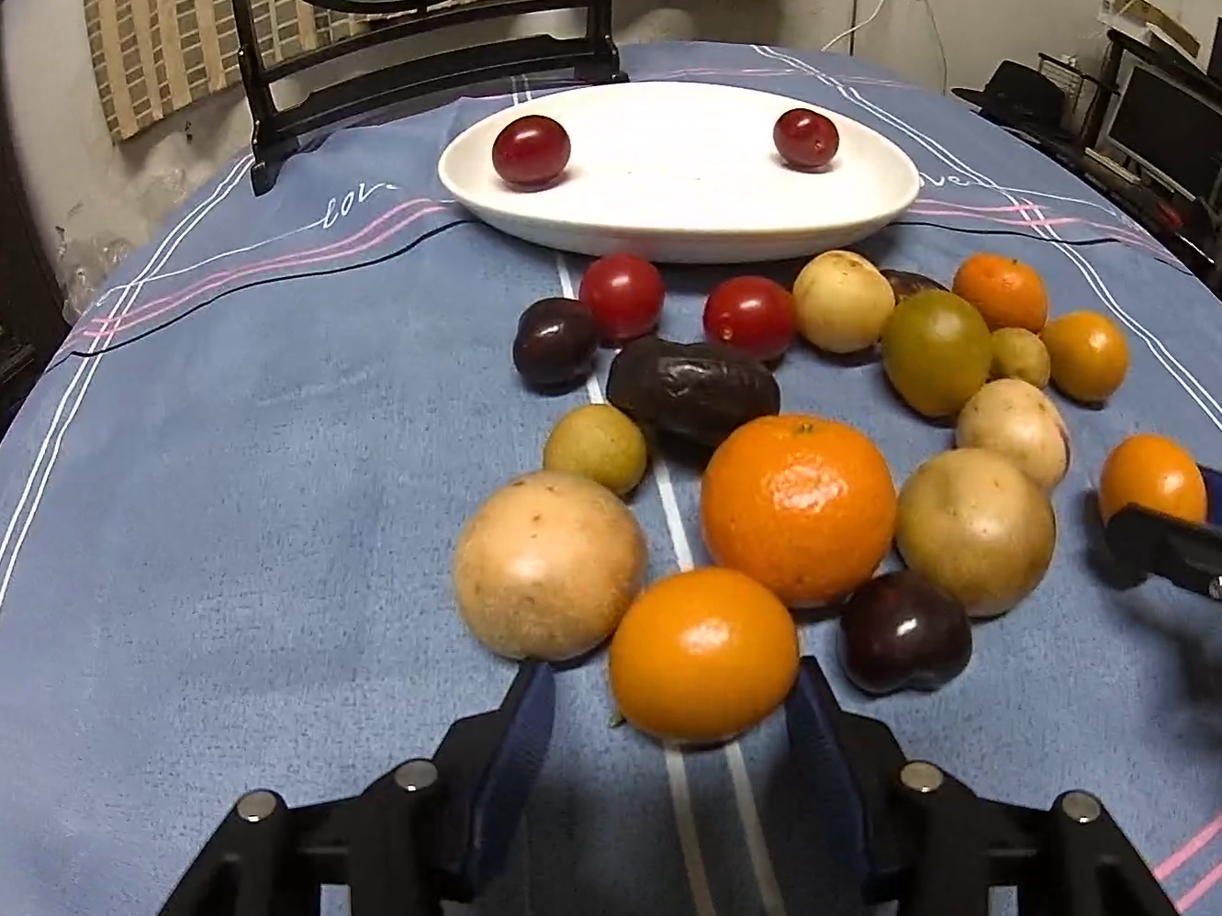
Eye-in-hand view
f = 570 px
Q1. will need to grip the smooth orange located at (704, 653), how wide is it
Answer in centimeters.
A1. Best guess: 3.7 cm.

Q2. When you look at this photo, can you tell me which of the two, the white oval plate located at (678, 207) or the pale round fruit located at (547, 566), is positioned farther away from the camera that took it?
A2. Looks like the white oval plate.

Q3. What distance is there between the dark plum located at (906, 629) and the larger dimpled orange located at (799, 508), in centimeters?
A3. 3.5 cm or so.

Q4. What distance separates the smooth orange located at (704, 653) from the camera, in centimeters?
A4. 10.0 cm or so.

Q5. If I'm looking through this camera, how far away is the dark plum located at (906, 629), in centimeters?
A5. That's 11.2 cm.

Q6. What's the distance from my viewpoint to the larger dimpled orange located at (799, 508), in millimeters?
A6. About 112 mm.

